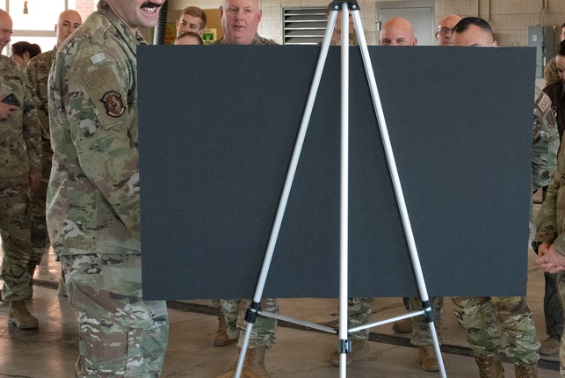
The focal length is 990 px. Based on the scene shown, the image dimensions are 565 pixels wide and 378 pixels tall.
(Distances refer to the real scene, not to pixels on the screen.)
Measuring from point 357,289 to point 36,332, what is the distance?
147 inches

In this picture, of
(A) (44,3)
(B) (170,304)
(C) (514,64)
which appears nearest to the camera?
(C) (514,64)

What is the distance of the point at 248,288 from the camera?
2.65 m

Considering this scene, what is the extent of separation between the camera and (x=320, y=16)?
15.3m

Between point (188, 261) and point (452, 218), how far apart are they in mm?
711

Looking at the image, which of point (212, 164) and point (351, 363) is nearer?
point (212, 164)

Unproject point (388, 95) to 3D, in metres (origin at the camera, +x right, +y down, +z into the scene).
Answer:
(0.28, -0.24, 2.55)

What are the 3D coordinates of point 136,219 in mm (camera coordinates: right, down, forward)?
(-411, 85, 2821)

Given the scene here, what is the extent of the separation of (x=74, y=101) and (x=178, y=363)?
2.68 meters

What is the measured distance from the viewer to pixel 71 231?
290 cm

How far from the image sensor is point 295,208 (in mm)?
2602

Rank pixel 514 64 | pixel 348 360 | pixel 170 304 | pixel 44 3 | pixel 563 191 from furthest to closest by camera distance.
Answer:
pixel 44 3 → pixel 170 304 → pixel 348 360 → pixel 563 191 → pixel 514 64

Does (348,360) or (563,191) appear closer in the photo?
(563,191)

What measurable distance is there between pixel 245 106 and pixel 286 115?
4.2 inches

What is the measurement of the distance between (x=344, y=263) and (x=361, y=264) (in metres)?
0.07

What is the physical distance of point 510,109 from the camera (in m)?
2.57

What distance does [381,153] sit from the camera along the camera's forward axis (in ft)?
8.43

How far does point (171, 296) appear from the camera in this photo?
2.66m

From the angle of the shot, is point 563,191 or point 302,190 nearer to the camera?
point 302,190

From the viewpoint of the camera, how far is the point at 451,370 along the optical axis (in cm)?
497

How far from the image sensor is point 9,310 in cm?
644

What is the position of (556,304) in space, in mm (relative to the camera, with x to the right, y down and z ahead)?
(1476, 623, 5266)

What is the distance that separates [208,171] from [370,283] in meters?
0.52
